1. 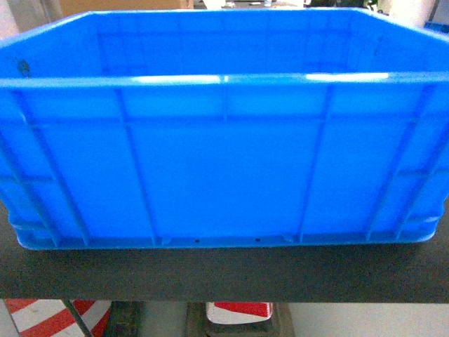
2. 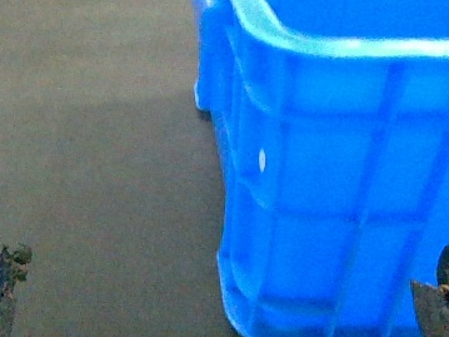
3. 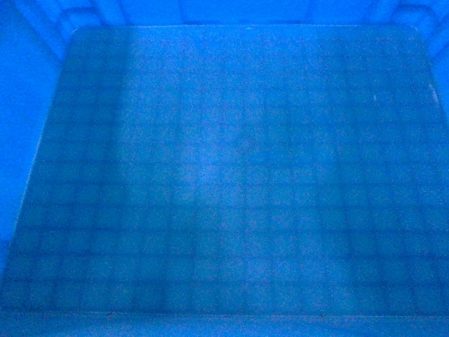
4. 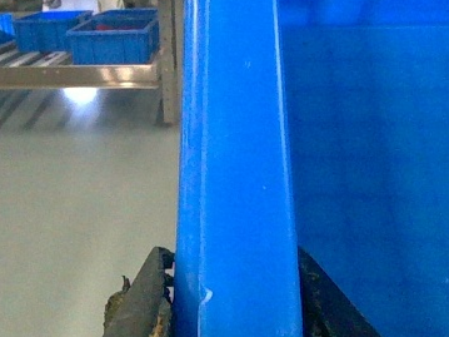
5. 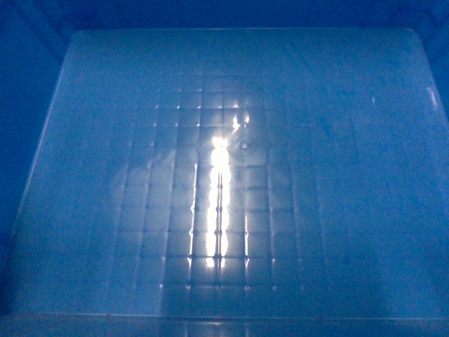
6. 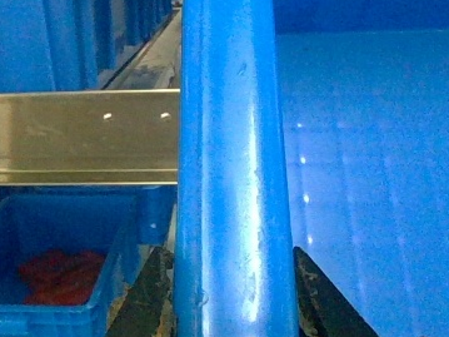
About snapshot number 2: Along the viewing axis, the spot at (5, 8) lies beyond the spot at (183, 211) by 0.405 meters.
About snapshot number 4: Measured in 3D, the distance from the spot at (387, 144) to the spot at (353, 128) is 0.019 meters.
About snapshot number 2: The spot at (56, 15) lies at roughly 0.739 meters from the camera.
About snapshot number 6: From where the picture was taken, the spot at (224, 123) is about 0.095 meters away.
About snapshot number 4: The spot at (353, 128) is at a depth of 0.269 meters.
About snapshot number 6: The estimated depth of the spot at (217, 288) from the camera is 0.079 meters.
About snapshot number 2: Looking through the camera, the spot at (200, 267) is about 0.312 meters away.
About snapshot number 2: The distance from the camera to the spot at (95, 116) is 0.466 meters.
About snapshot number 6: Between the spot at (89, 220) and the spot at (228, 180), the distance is 1.150 meters.
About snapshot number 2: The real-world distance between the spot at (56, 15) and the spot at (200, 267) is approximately 0.569 meters.
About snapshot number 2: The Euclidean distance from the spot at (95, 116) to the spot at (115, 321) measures 0.239 meters.
